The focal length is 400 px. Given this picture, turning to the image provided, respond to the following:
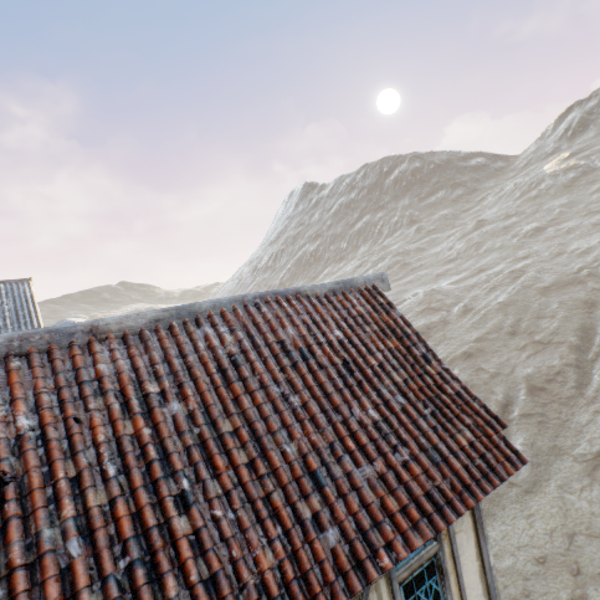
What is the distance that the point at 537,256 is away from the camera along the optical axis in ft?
149

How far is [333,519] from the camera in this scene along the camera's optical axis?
4220mm

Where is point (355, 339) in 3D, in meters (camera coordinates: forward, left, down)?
(6.51, -0.91, 0.66)

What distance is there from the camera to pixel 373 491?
461 cm

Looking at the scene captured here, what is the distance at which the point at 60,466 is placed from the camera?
12.1ft

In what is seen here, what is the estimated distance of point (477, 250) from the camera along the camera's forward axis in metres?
56.6

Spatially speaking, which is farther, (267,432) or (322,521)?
(267,432)

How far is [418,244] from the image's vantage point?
244 feet

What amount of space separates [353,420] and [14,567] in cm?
375

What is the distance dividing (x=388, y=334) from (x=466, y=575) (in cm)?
352

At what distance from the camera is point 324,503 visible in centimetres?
432

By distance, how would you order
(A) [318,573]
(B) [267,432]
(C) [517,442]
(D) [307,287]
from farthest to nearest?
(C) [517,442] → (D) [307,287] → (B) [267,432] → (A) [318,573]

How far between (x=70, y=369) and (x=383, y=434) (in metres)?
3.93

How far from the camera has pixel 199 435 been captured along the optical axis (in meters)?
4.41

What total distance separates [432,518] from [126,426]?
3.59 metres

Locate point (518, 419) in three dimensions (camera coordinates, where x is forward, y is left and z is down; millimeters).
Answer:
(25295, -13775, 7586)

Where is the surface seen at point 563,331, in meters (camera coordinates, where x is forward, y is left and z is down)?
(31.02, -20.24, 2.46)

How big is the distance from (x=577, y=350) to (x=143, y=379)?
32373 mm

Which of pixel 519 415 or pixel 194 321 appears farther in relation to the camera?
pixel 519 415

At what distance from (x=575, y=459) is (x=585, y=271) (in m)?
22.3

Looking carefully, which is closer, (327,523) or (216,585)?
(216,585)

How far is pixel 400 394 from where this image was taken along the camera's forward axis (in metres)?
5.94

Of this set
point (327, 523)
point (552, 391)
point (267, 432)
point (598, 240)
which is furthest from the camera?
point (598, 240)
